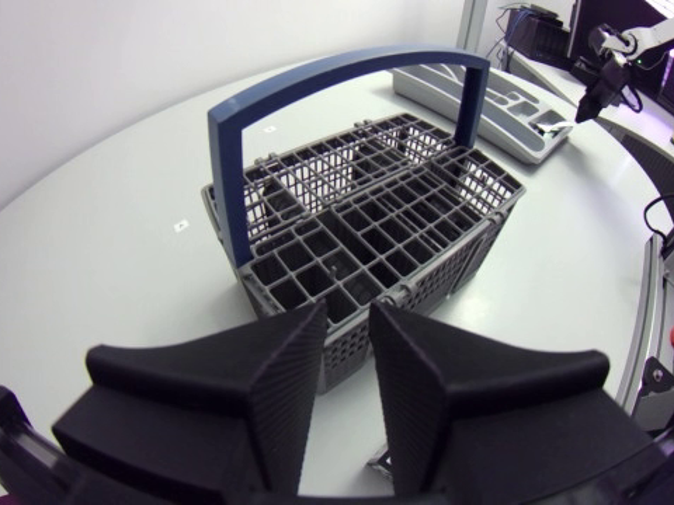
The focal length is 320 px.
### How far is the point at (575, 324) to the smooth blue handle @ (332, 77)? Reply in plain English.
~34.5cm

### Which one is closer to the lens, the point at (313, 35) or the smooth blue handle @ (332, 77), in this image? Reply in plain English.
Pretty sure it's the smooth blue handle @ (332, 77).

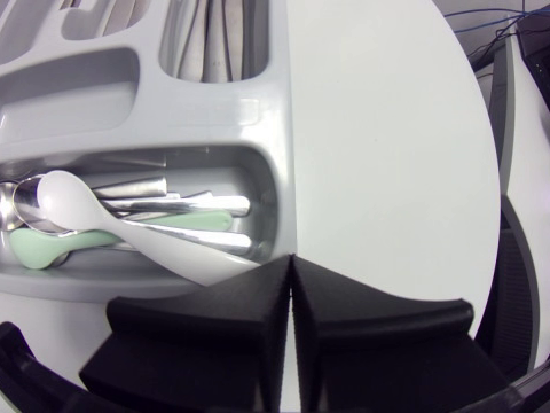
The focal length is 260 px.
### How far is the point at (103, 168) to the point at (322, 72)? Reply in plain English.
~15.5cm

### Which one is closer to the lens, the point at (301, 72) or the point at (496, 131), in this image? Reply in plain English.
Pretty sure it's the point at (301, 72).

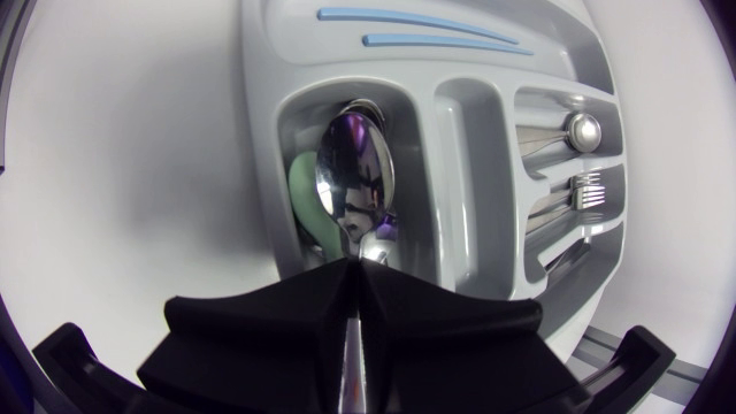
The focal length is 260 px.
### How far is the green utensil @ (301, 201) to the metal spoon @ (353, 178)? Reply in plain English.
~2.4cm

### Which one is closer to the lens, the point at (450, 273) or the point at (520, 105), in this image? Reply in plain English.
Pretty sure it's the point at (450, 273).

